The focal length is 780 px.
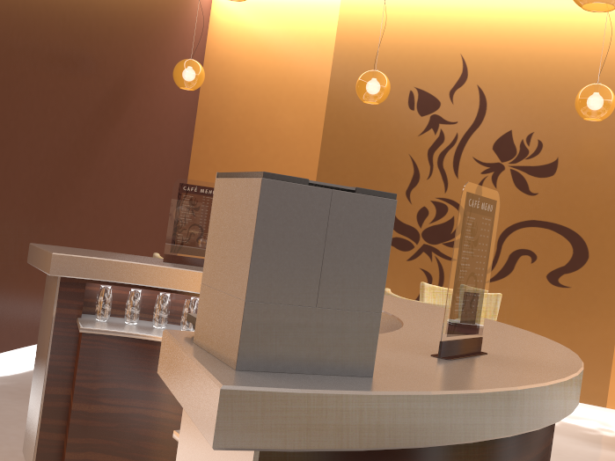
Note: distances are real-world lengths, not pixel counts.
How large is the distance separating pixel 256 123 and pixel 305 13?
1.28 metres

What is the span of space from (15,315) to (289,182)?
526 centimetres

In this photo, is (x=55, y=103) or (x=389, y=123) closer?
(x=55, y=103)

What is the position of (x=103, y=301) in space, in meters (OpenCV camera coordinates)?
(-0.90, 0.31, 3.43)

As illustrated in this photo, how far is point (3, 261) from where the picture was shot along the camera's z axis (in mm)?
5746

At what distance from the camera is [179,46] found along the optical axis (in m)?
8.21

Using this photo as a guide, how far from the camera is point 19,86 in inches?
222

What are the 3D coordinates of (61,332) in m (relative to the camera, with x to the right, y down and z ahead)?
(-1.10, 0.46, 3.46)

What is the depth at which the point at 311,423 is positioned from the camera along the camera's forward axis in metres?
1.25

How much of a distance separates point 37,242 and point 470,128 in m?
4.20

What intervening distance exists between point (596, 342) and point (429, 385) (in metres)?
6.35

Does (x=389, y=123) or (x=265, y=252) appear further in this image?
(x=389, y=123)

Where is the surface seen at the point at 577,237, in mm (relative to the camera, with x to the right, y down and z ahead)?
(2529, 70, 7334)

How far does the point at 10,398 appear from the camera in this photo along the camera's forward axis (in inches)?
199

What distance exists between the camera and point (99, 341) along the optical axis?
3.26 meters

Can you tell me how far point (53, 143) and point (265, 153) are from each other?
2700 millimetres

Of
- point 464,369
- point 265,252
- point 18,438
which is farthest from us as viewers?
point 18,438

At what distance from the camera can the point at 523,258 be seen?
7.49 m

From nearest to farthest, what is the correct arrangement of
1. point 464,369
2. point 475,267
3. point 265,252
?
point 265,252 → point 464,369 → point 475,267

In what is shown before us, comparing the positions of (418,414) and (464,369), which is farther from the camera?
(464,369)

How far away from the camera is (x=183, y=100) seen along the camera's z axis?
8.43m

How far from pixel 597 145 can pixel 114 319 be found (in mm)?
5324

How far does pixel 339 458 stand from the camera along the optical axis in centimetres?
134
